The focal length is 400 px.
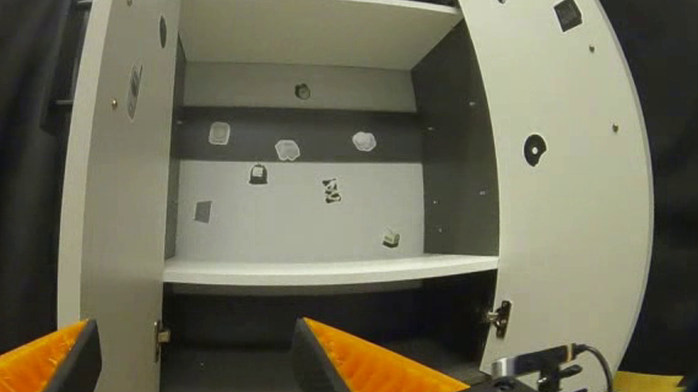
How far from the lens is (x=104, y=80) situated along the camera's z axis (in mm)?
185

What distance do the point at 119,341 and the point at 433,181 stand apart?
2.083ft

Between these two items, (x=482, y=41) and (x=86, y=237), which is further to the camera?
(x=482, y=41)

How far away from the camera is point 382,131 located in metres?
0.796

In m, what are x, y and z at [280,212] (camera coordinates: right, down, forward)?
(-0.127, 0.035, 0.726)

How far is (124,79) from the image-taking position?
22.2cm

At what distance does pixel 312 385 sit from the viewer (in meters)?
0.128

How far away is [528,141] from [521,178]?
52mm

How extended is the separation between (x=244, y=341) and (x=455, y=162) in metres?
0.509

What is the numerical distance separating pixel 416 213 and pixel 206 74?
53.0 centimetres

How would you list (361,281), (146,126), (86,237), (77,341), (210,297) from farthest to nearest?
1. (210,297)
2. (361,281)
3. (146,126)
4. (86,237)
5. (77,341)

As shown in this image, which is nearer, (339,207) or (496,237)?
(496,237)

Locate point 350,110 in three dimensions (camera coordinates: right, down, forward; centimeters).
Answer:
(0.8, -19.1, 77.9)

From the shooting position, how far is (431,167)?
771 mm

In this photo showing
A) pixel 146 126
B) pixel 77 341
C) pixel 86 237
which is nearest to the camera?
pixel 77 341

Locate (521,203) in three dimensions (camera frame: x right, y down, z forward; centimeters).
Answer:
(23.0, 1.8, 48.0)

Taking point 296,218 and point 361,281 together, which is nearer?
point 361,281

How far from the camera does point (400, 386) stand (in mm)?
110

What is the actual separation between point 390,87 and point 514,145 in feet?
1.269

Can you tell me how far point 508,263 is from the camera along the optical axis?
0.496 metres

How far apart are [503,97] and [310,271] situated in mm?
367

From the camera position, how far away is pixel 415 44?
0.692 meters

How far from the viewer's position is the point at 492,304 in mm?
513
